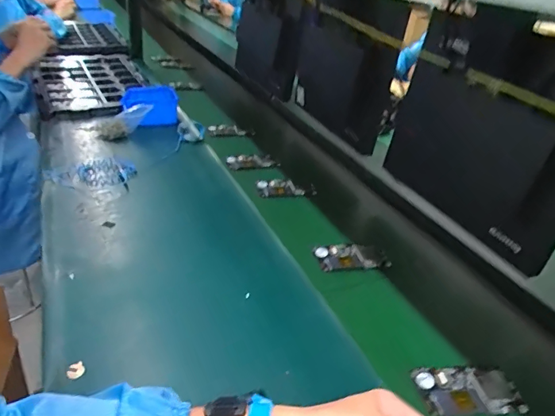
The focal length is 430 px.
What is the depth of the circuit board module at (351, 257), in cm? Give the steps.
Edge pixels: (316, 258), (384, 254)
Real span ≈ 11.3 cm
Span in the image = √((384 − 316)² + (258 − 254)²) = 68 px
Distance from the camera = focal length × real span / span in the image = 430 × 11.3 / 68 = 71.5 cm
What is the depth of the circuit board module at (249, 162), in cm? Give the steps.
Edge pixels: (226, 164), (274, 160)
Real span ≈ 11.1 cm
Span in the image = √((274 − 226)² + (164 − 160)²) = 48 px
Distance from the camera = focal length × real span / span in the image = 430 × 11.1 / 48 = 99.4 cm
